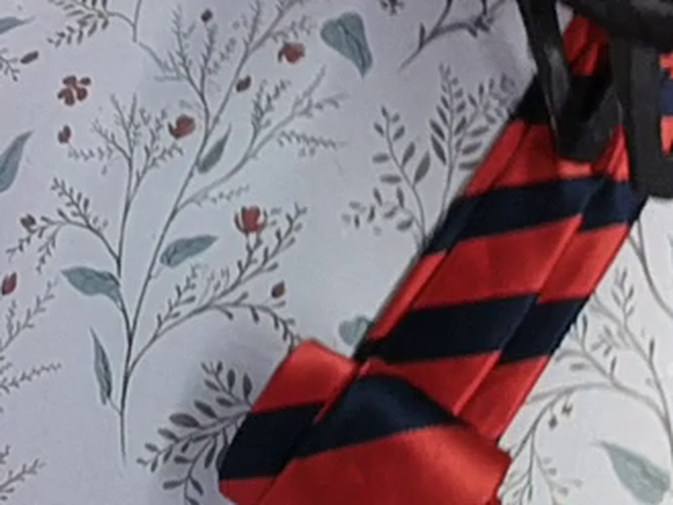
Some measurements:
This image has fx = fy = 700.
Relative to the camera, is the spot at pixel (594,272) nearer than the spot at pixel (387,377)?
No
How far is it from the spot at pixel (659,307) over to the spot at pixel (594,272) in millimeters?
Around 30 millimeters
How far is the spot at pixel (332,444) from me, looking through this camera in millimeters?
Around 185 millimeters
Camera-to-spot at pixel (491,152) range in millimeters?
Around 260 millimeters
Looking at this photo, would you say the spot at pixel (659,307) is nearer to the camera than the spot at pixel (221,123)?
Yes
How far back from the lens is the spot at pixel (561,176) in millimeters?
Around 247 millimeters
